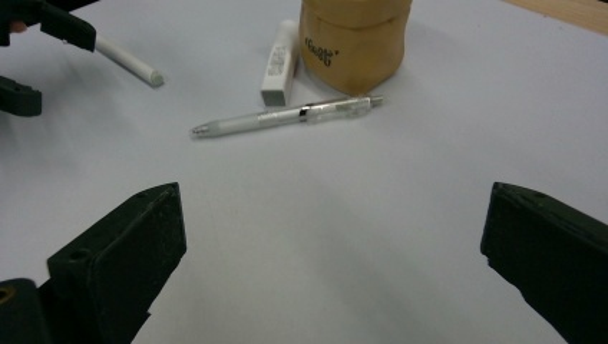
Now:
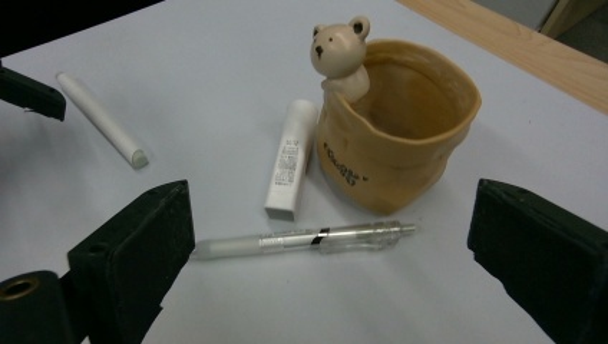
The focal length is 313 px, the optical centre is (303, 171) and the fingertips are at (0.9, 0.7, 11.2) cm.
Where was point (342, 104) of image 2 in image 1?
out of view
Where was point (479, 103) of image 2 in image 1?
out of view
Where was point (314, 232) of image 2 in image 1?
[301, 107]
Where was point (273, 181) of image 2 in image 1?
[266, 73]
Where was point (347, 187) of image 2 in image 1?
[325, 69]
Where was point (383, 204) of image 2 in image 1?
[355, 79]
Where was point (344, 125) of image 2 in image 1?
[315, 4]
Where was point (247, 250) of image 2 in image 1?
[248, 125]
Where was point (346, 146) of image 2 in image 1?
[319, 27]
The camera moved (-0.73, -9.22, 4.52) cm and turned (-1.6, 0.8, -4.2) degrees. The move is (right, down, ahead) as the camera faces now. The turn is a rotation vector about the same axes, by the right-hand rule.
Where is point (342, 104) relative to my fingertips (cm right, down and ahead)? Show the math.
Same point in image 1: out of view, so can't triangulate
Estimated depth ≈ 15.3 cm
Right of the camera = (x − centre x) × depth ÷ focal length = (342 − 303) × 15.3 ÷ 313 = 1.9 cm
Down from the camera = (y − centre y) × depth ÷ focal length = (104 − 171) × 15.3 ÷ 313 = -3.3 cm
From the fingertips = (right, down, depth) − fingertips = (1.9, -3.3, 15.3) − (0.9, 0.7, 11.2) = (1.0, -4.0, 4.1) cm
Would the fingertips close on that exact spot? no
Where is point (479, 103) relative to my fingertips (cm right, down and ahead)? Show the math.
Same point in image 1: out of view, so can't triangulate
Estimated depth ≈ 15.2 cm
Right of the camera = (x − centre x) × depth ÷ focal length = (479 − 303) × 15.2 ÷ 313 = 8.5 cm
Down from the camera = (y − centre y) × depth ÷ focal length = (103 − 171) × 15.2 ÷ 313 = -3.3 cm
From the fingertips = (right, down, depth) − fingertips = (8.5, -3.3, 15.2) − (0.9, 0.7, 11.2) = (7.6, -4.0, 4.0) cm
Would the fingertips close on that exact spot? no
